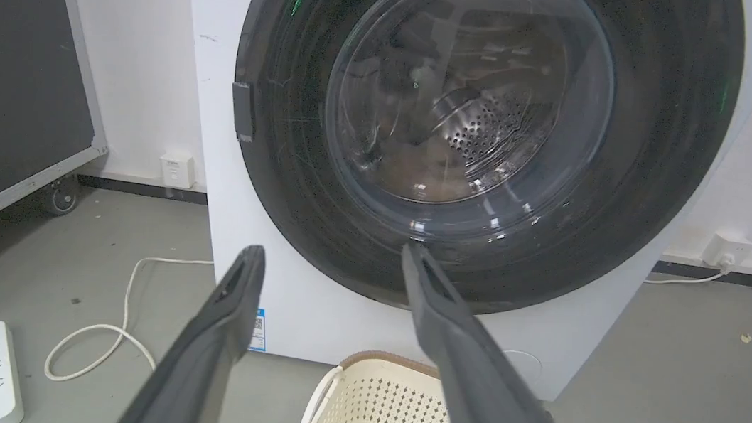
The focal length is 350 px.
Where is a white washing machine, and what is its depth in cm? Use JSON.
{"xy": [500, 123], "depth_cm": 41.9}
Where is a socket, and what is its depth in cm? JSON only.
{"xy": [718, 249], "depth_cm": 95.6}
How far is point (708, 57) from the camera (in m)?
0.284
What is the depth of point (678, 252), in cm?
100.2
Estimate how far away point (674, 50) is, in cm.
29.4
